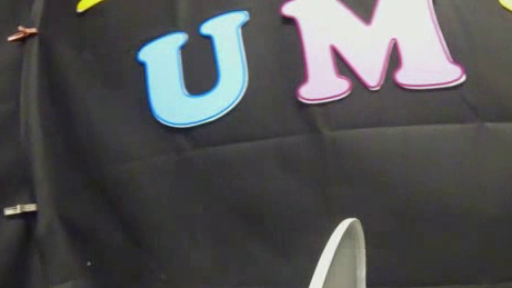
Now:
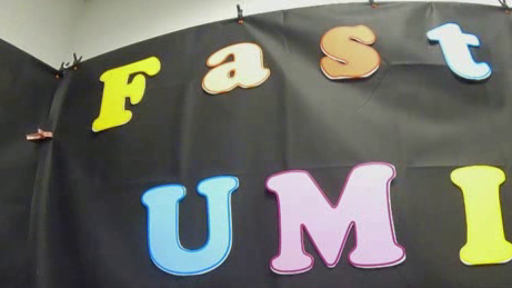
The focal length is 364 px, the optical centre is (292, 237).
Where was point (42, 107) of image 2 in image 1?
[23, 11]
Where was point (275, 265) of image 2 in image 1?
[304, 93]
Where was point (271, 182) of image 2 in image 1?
[287, 8]
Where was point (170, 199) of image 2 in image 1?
[170, 48]
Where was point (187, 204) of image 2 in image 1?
[189, 49]
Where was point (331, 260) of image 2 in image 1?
[373, 82]
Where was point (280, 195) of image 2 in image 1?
[300, 19]
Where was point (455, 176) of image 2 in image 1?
[505, 0]
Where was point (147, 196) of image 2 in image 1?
[143, 52]
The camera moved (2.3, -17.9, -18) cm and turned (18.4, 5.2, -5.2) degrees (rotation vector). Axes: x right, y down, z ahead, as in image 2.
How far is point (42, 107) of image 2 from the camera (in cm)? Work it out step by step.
In image 1: (23, 11)
Lens distortion: too large to triangulate
Depth ≈ 125.8 cm
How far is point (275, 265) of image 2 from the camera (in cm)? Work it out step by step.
In image 1: (304, 93)
Lens distortion: too large to triangulate
Depth ≈ 98.8 cm
